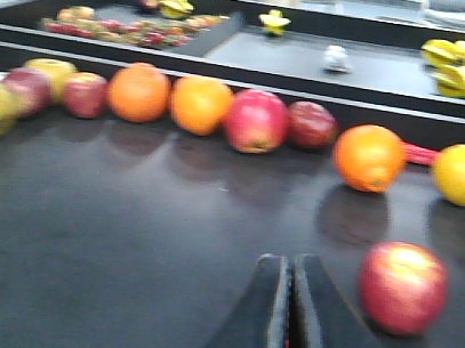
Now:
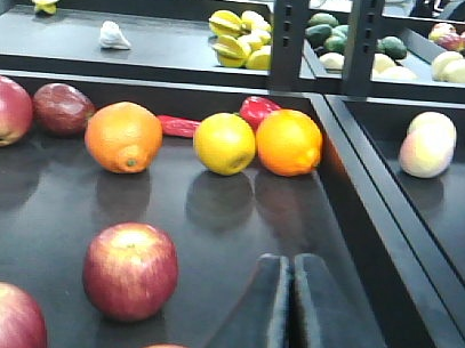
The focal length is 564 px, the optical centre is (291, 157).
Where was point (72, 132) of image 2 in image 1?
[316, 147]
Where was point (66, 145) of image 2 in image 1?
[309, 158]
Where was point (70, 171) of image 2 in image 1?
[316, 183]
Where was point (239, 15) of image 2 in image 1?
[454, 44]
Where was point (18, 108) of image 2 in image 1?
[278, 122]
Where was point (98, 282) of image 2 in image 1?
[377, 292]
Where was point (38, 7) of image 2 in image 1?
[267, 28]
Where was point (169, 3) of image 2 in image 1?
[383, 30]
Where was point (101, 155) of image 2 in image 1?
[347, 172]
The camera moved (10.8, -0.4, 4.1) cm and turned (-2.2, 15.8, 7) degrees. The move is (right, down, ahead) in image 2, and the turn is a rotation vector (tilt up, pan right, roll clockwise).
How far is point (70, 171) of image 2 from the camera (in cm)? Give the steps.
In image 1: (316, 183)
Lens distortion: small
With the camera's turn undone = (316, 183) rotated by (2.2, -15.8, -7) degrees = (160, 168)
Disparity in x = 160 − 70 = 90 px
Pixels from centre = 160 − 291 = -131 px
Depth = (focal length × move right − pixels from centre × move ahead) ÷ disparity = (564 × 10.8 − (-131) × 4.1) ÷ 90 = (6091.2 − (-537.1)) ÷ 90 = 6628.3 ÷ 90 = 73.6 cm
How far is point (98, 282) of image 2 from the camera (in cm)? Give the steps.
In image 1: (377, 292)
Lens distortion: small
With the camera's turn undone = (377, 292) rotated by (2.2, -15.8, -7) degrees = (235, 266)
Disparity in x = 235 − 98 = 137 px
Pixels from centre = 235 − 291 = -56 px
Depth = (focal length × move right − pixels from centre × move ahead) ÷ disparity = (564 × 10.8 − (-56) × 4.1) ÷ 137 = (6091.2 − (-229.6)) ÷ 137 = 6320.8 ÷ 137 = 46.1 cm
